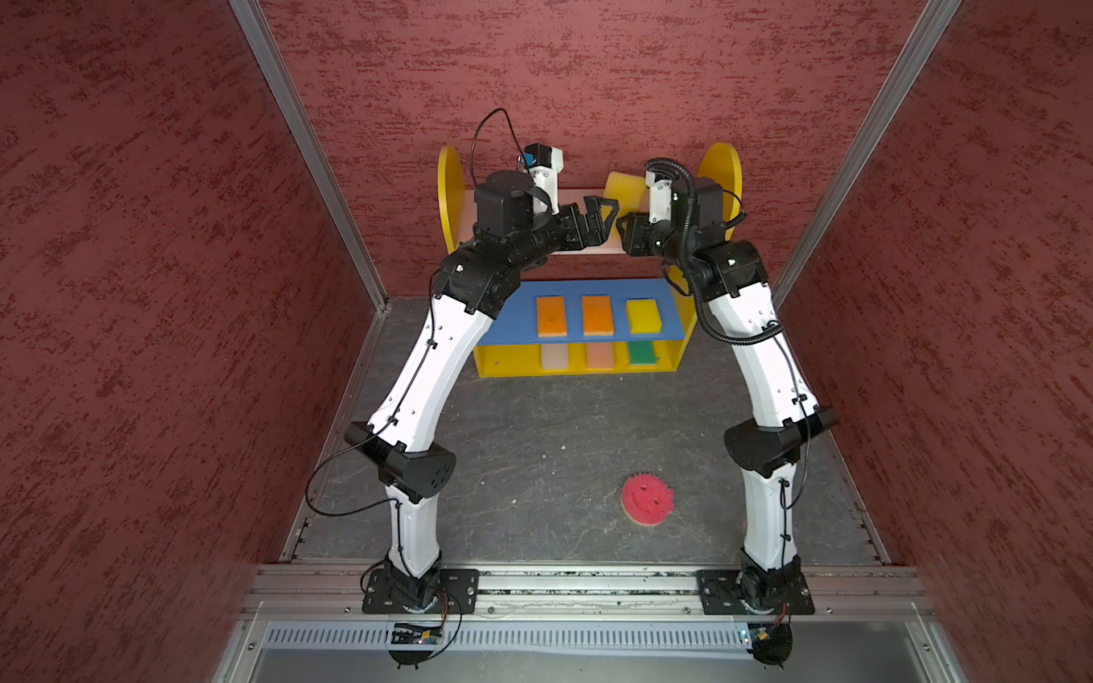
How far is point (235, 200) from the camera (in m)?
0.713
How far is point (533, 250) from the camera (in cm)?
54.6
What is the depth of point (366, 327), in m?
1.210
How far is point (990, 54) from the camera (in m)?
0.649
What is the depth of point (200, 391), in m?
0.642
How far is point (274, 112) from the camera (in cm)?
81.9
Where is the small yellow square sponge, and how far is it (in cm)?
(641, 319), 97.1 cm
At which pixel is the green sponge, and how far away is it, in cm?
(641, 351), 107.9 cm
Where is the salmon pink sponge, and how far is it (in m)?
(600, 355), 1.059 m
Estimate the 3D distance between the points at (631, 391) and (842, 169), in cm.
70.4
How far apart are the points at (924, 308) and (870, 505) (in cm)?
44.2
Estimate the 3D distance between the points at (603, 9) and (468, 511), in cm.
97.8
